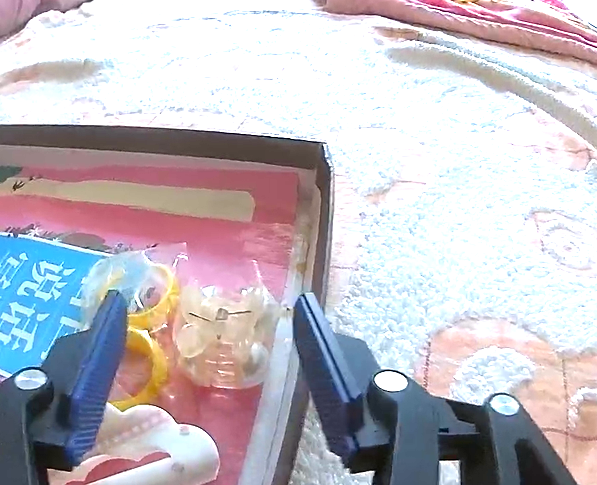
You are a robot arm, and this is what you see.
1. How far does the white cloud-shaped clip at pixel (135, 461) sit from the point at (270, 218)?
~15.2 centimetres
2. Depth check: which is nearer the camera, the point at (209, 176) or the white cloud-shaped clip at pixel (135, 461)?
the white cloud-shaped clip at pixel (135, 461)
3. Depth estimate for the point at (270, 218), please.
~22.9 centimetres
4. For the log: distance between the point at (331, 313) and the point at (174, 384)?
~7.8 centimetres
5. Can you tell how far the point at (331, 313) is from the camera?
~18.6 centimetres
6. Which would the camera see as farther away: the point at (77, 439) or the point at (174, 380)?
the point at (174, 380)
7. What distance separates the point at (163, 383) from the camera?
~14.1 centimetres
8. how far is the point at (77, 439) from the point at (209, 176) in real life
~19.3 centimetres
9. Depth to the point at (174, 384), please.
~14.4 centimetres
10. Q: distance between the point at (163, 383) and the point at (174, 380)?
~0.4 centimetres
